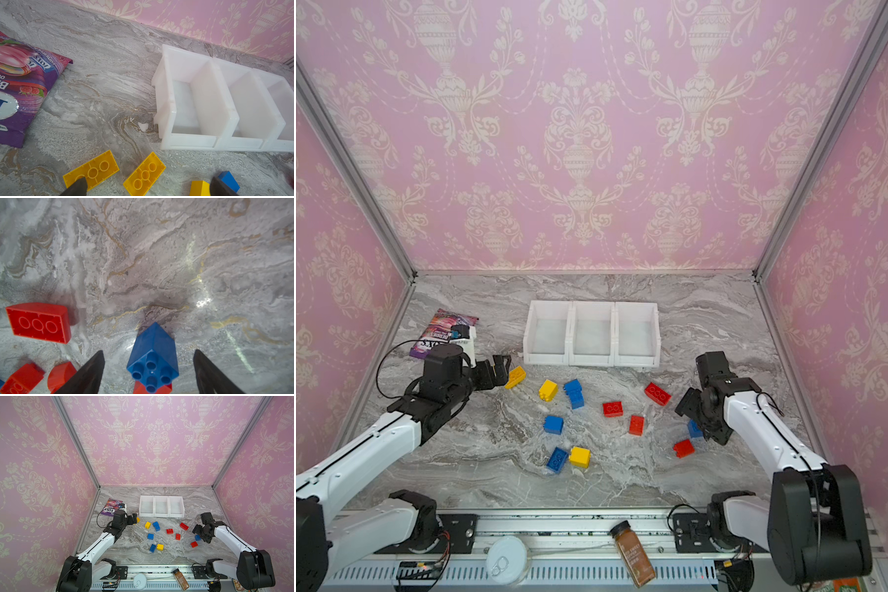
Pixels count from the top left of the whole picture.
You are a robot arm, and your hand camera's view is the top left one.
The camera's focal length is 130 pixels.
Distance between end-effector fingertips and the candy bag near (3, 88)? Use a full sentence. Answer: The candy bag near (3, 88) is located 9.2 inches from the end effector's fingertips.
